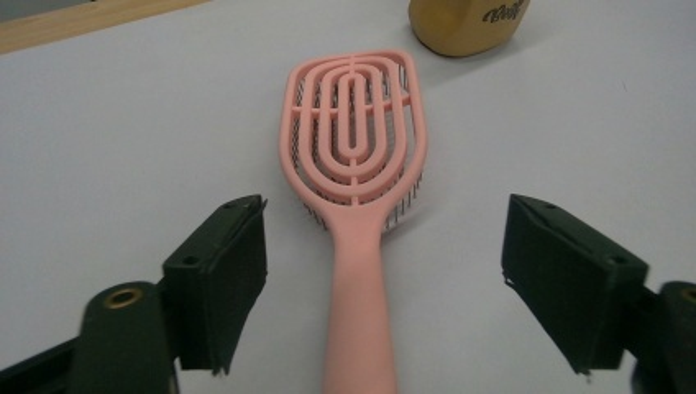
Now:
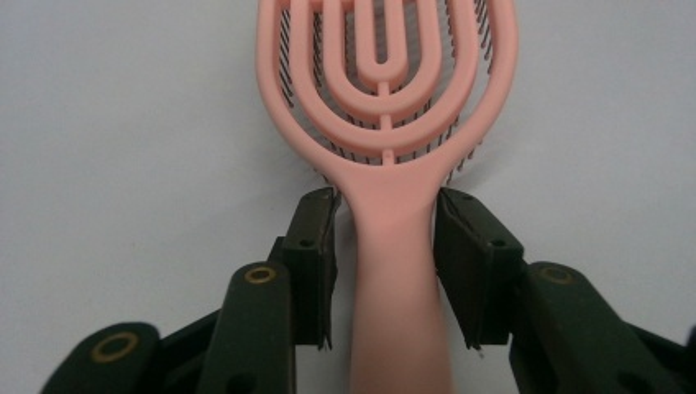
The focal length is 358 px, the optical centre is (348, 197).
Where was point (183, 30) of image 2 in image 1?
[225, 126]
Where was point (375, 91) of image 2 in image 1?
[348, 163]
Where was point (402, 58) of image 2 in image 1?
[364, 146]
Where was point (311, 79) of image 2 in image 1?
[310, 156]
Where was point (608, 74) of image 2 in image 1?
[502, 159]
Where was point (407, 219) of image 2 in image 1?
[366, 236]
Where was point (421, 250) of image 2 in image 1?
[373, 253]
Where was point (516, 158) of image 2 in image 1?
[442, 209]
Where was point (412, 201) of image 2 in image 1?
[369, 226]
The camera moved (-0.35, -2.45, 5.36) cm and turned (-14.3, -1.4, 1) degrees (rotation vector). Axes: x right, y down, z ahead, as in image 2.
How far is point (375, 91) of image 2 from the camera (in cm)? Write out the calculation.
Same point in image 1: (348, 163)
Lens distortion: small
Without the rotation = (348, 163) rotated by (14.3, 1.4, -1) degrees = (356, 69)
Disparity in y = 69 - 91 = -22 px
Pixels from centre = 69 - 197 = -128 px
Depth = (focal length * move down - pixels from centre * move ahead) / disparity = (358 * (-2.45) - (-128) * 5.36) / (-22) = (-877.1 - (-686.08)) / (-22) = -191.02 / (-22) = 8.7 cm
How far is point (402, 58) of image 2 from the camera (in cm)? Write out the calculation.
Same point in image 1: (364, 146)
Lens distortion: small
Without the rotation = (364, 146) rotated by (14.3, 1.4, -1) degrees = (372, 49)
Disparity in x = 372 - 402 = -30 px
Pixels from centre = 372 - 348 = 24 px
Depth = (focal length * move right - pixels from centre * move ahead) / disparity = (358 * (-0.35) - 24 * 5.36) / (-30) = (-125.3 - 128.64) / (-30) = -253.94 / (-30) = 8.5 cm
